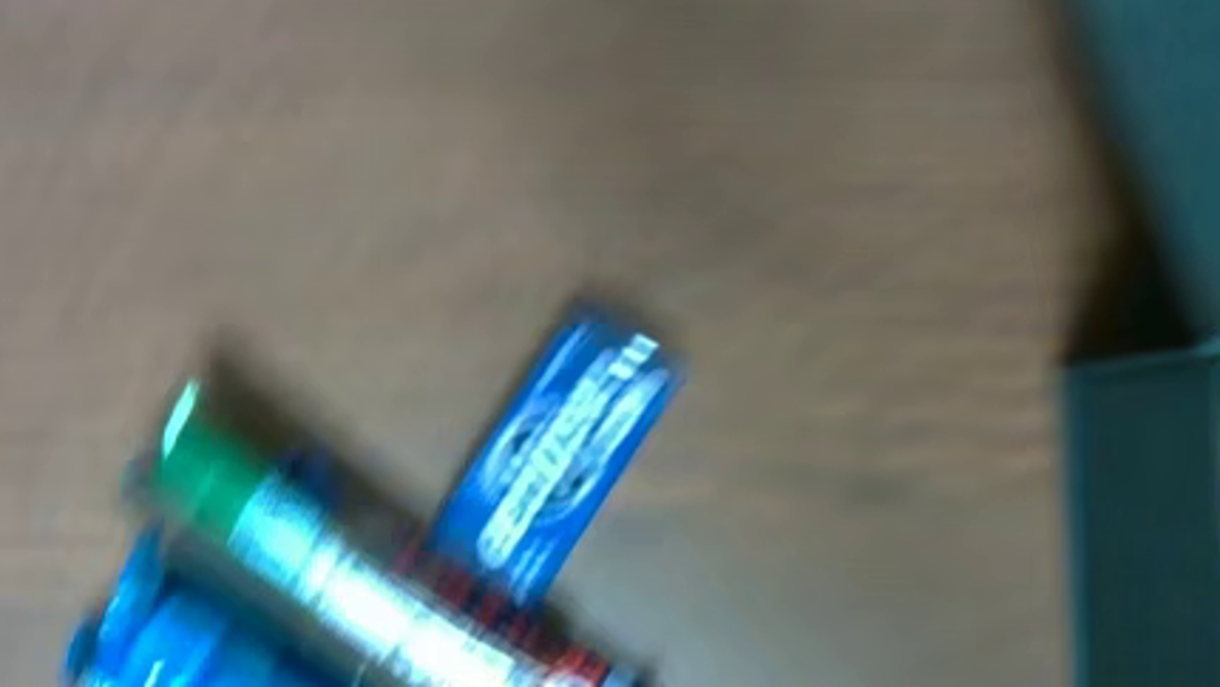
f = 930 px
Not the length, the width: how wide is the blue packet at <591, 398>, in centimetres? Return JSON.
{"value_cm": 3.9}

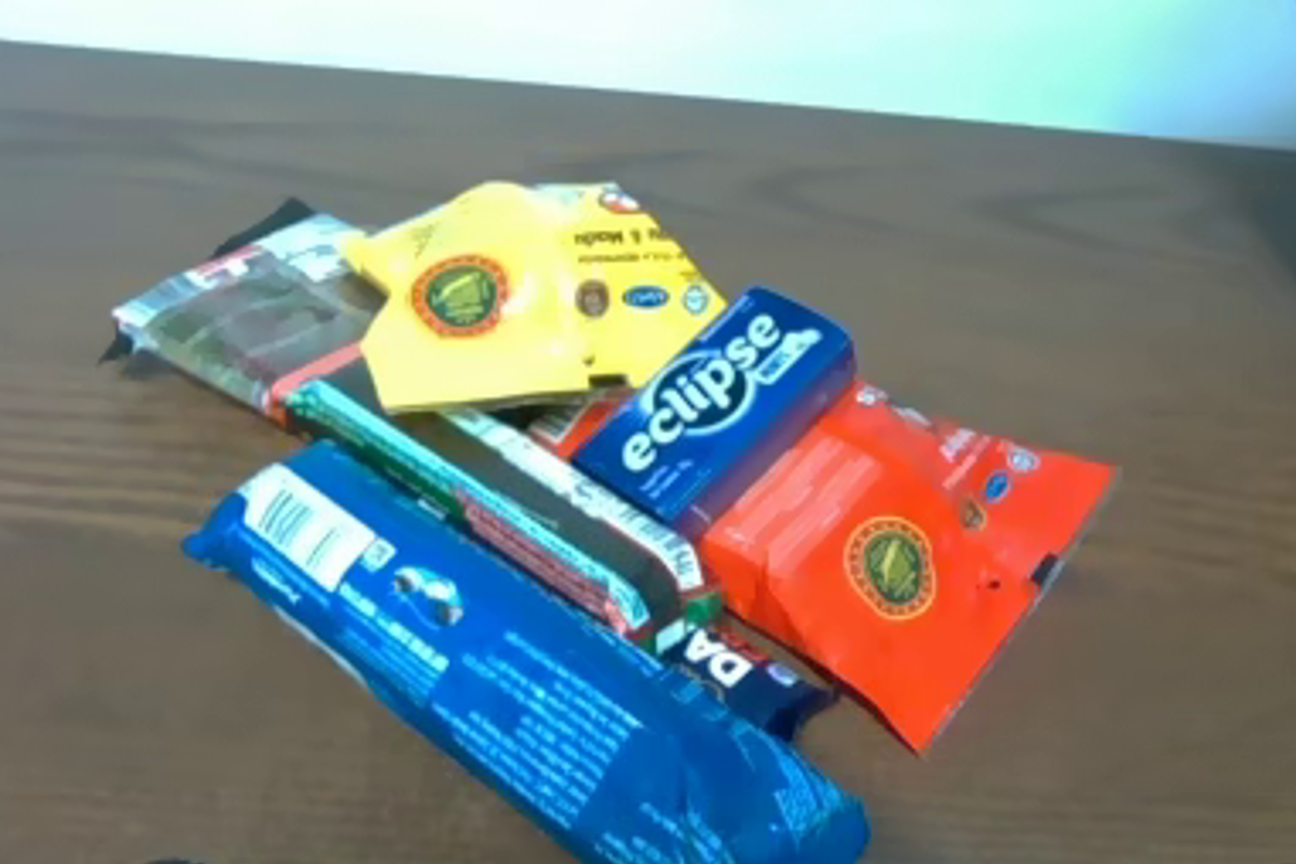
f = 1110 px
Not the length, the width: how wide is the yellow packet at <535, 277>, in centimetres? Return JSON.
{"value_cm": 9.1}

